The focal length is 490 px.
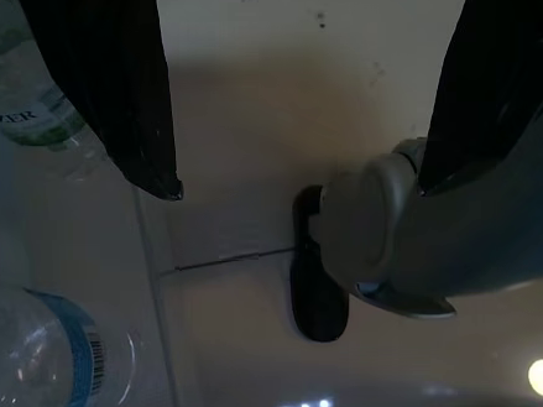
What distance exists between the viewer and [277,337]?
0.59m

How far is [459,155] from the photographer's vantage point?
9.8 cm

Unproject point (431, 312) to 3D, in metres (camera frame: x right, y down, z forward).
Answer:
(0.106, 0.073, 0.323)

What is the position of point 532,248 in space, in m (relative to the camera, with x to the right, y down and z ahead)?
(0.113, 0.020, 0.213)

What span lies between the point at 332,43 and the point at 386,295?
0.42 meters

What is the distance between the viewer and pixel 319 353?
1.919 feet

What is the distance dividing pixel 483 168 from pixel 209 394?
523 millimetres

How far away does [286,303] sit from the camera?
23.57 inches

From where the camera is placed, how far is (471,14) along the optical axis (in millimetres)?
92

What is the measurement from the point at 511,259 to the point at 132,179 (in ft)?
0.63

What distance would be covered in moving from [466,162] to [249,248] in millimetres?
522

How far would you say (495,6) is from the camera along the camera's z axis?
0.09m

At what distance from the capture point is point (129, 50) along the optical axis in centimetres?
7.9

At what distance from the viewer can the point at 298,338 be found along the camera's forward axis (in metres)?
0.59

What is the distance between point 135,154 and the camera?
89mm

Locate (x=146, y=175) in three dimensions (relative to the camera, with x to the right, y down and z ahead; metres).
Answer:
(-0.024, -0.005, 0.095)
